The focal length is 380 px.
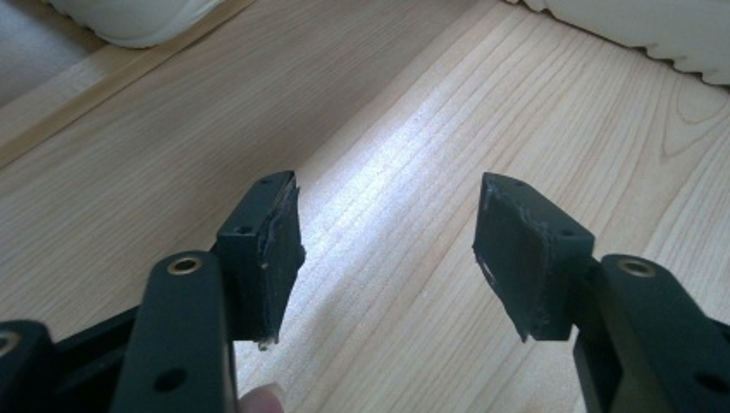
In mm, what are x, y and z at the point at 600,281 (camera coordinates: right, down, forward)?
(45, 14, 71)

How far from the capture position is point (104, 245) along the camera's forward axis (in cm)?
15.2

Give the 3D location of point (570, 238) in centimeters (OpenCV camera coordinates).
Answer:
(4.1, 0.6, 7.4)

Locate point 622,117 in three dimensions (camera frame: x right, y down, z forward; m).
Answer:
(0.132, -0.046, 0.190)

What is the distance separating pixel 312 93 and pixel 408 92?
1.95 inches

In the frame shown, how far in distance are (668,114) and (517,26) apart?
0.09 metres

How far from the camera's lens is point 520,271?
8.6cm

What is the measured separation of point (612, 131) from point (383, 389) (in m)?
0.17

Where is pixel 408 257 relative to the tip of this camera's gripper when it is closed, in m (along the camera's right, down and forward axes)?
(0.013, 0.025, 0.047)

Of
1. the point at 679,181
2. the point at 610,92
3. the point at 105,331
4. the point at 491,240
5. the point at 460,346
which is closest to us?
the point at 105,331

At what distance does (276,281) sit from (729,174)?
21.7cm

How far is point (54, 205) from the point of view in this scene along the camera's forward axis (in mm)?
158

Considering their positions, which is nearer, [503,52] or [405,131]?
[405,131]

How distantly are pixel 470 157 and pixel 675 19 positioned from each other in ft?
0.42

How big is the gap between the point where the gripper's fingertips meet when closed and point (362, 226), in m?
0.05

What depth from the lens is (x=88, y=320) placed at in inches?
5.48

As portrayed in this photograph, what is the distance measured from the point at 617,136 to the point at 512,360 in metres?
0.12

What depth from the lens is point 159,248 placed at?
15.2 cm

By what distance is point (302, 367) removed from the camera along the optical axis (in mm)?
135

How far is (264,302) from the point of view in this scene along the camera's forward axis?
0.260 ft

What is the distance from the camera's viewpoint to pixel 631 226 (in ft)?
0.54

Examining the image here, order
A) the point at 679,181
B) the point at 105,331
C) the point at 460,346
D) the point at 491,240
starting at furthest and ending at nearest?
the point at 679,181, the point at 460,346, the point at 491,240, the point at 105,331

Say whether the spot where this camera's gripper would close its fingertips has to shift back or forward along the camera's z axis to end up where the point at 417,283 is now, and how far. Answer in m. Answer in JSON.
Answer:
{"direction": "forward", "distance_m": 0.042}

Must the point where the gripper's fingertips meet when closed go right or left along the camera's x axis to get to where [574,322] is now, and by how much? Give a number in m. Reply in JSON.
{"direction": "right", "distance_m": 0.039}

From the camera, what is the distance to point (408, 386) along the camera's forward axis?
0.13 meters

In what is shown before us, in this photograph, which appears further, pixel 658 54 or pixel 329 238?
pixel 658 54

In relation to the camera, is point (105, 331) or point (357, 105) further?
point (357, 105)
